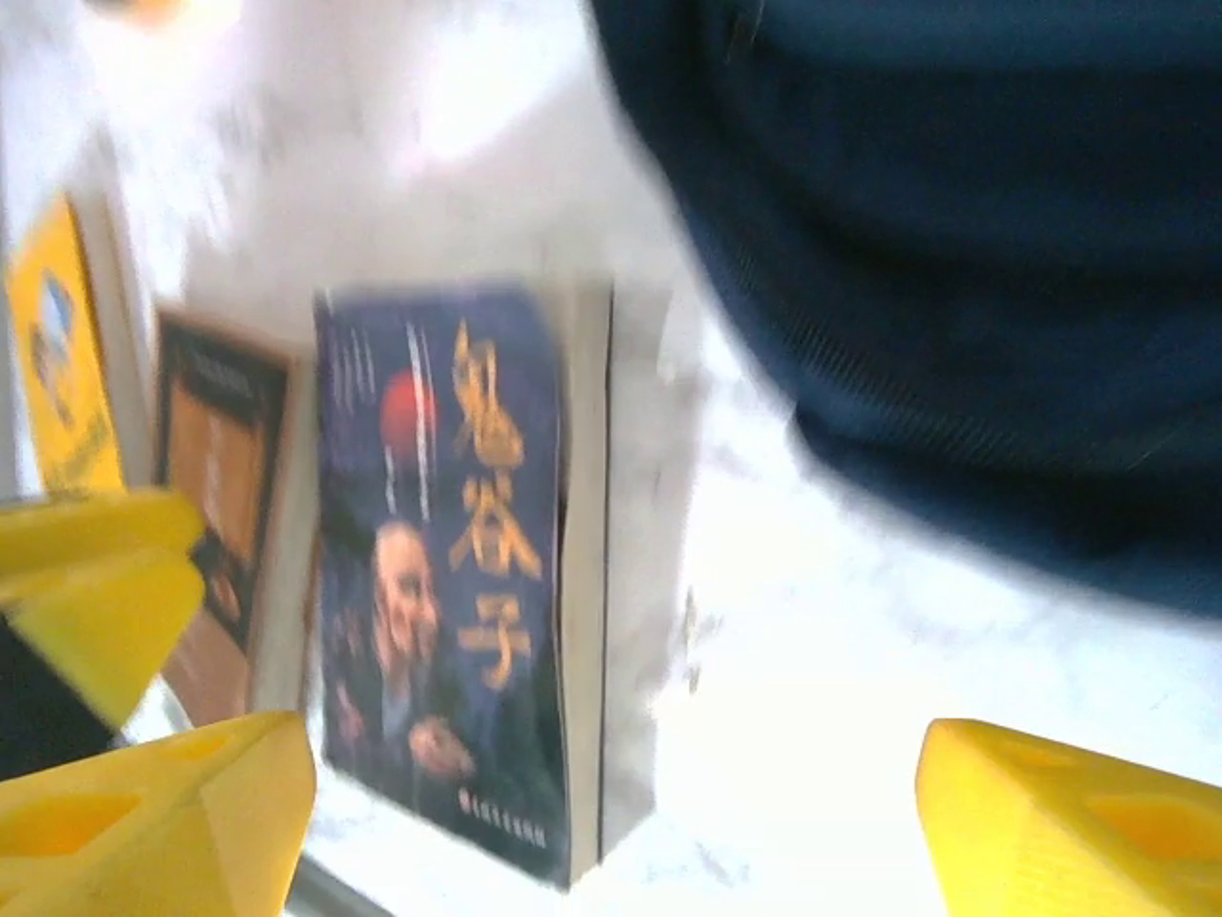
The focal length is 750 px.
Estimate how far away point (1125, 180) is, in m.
0.118
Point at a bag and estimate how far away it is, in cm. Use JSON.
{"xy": [948, 201], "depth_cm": 13.2}
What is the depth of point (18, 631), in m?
0.152
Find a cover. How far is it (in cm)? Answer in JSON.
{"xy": [440, 383], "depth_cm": 26.9}
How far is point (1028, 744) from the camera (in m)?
0.082
